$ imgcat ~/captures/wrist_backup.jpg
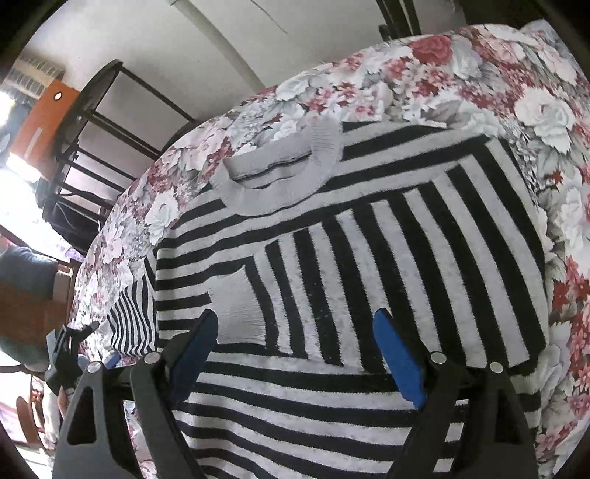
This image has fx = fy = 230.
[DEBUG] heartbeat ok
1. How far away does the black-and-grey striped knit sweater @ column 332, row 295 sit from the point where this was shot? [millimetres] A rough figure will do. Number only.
164
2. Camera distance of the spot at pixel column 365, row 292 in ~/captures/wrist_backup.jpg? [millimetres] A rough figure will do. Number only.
154
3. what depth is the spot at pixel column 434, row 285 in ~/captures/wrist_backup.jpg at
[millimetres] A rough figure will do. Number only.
130
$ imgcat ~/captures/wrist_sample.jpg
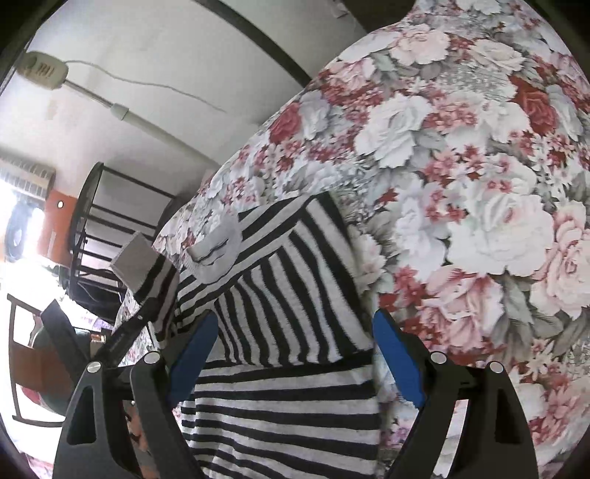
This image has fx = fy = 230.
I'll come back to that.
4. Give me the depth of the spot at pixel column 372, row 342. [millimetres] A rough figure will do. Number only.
168
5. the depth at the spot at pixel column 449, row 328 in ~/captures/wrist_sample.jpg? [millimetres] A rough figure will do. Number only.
131
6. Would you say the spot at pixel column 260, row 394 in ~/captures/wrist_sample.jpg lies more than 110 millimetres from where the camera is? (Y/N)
Y.
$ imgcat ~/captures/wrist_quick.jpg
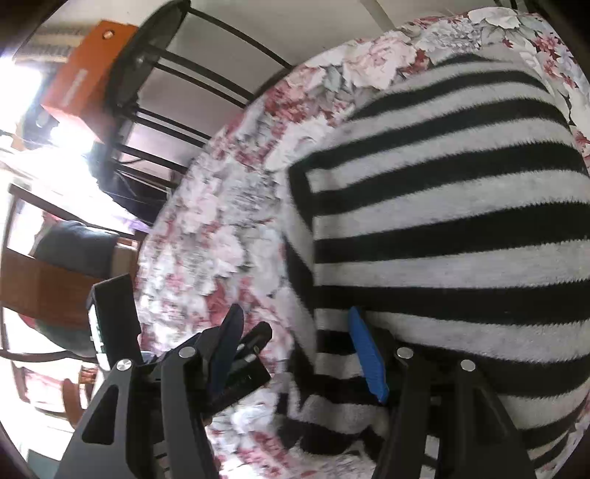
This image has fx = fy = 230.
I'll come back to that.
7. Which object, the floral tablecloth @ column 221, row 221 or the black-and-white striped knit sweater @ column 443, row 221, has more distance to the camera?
floral tablecloth
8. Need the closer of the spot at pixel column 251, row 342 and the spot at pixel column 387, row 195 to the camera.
spot at pixel column 387, row 195
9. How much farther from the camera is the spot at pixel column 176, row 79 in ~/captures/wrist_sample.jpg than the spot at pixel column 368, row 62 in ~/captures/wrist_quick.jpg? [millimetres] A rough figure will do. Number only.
267
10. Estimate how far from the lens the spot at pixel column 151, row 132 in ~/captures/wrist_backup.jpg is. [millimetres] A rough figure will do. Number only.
669
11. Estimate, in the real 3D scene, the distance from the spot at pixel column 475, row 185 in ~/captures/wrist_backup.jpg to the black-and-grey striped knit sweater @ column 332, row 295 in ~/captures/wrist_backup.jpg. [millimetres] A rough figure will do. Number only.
140
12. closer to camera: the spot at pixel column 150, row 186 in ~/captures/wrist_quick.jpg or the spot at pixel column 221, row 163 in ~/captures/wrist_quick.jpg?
spot at pixel column 221, row 163 in ~/captures/wrist_quick.jpg
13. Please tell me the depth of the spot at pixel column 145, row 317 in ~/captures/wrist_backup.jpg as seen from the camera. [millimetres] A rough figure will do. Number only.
287
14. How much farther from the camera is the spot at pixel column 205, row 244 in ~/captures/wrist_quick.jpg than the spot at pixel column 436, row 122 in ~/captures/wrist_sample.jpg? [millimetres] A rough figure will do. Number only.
155
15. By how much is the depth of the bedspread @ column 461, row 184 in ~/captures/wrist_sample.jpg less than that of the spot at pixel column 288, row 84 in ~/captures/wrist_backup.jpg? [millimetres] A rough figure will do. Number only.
97
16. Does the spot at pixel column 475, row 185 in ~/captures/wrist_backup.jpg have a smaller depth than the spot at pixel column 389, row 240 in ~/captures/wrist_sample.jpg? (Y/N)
Y.
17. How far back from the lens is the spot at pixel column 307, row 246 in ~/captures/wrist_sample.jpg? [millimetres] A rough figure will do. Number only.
238
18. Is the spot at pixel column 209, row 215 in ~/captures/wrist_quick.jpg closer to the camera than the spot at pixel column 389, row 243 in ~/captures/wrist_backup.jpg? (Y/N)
N.
